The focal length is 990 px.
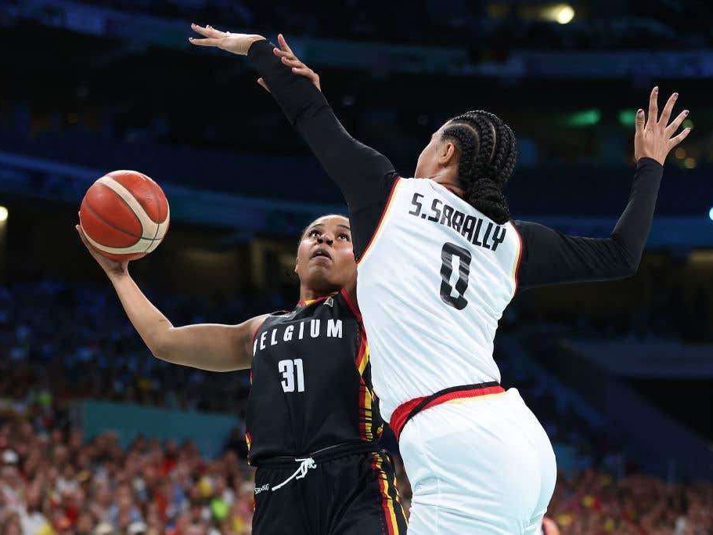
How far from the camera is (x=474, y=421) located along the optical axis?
283 cm

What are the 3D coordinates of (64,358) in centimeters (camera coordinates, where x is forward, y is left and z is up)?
(1590, 468, -145)

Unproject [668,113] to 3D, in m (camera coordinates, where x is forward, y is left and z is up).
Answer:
(3.46, -1.09, 0.54)

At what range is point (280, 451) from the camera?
396 centimetres

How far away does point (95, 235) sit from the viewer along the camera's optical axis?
164 inches

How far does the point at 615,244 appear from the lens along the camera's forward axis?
10.5 feet

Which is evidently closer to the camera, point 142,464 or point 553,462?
point 553,462

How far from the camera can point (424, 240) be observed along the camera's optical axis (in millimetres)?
2960

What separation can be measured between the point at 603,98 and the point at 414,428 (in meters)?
25.6

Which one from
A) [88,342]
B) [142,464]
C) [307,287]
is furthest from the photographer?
[88,342]

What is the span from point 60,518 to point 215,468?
10.0ft

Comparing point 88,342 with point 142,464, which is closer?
point 142,464

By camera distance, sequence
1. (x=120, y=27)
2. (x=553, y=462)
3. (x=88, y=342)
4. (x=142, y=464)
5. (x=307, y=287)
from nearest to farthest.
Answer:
(x=553, y=462) < (x=307, y=287) < (x=142, y=464) < (x=88, y=342) < (x=120, y=27)

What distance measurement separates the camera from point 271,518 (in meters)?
3.91

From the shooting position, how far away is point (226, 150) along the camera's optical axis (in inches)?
969

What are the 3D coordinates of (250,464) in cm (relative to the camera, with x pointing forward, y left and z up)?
(410, 44, -81)

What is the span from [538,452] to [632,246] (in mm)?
787

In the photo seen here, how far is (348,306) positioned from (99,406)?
11.1 m

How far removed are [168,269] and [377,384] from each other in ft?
75.9

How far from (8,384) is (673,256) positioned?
1853 cm

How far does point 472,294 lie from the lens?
298cm

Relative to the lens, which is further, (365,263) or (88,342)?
(88,342)

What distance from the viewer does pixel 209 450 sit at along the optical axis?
50.7ft
